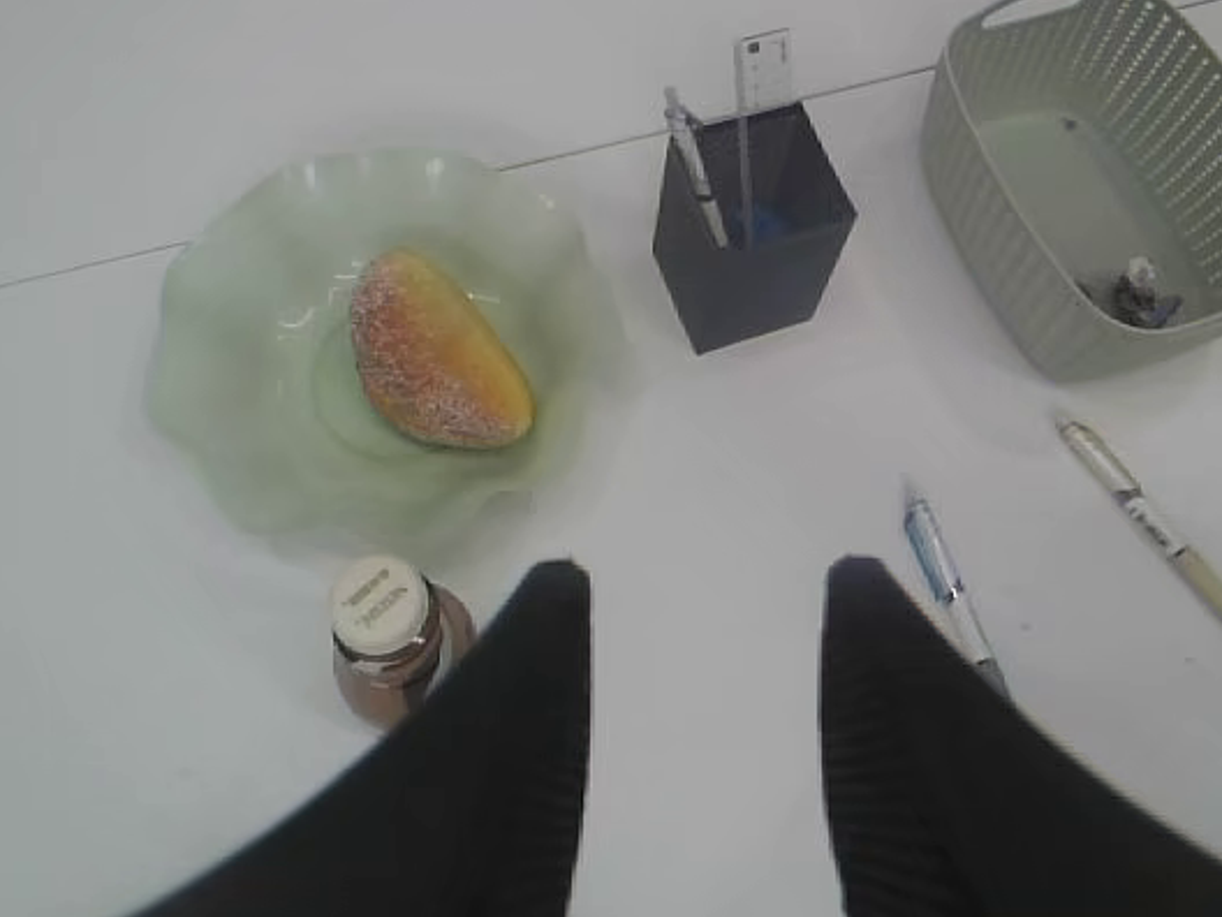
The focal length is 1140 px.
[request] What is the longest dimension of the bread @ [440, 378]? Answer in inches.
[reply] Roughly 4.3 in.
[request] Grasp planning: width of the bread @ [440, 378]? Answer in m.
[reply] Something like 0.068 m.
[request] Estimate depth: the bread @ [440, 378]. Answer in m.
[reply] Roughly 0.541 m from the viewpoint.
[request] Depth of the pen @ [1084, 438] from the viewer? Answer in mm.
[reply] Close to 628 mm.
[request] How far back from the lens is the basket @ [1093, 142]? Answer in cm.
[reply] The camera is 72.9 cm from the basket @ [1093, 142].
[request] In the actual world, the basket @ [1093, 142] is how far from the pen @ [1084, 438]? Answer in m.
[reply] I get 0.210 m.
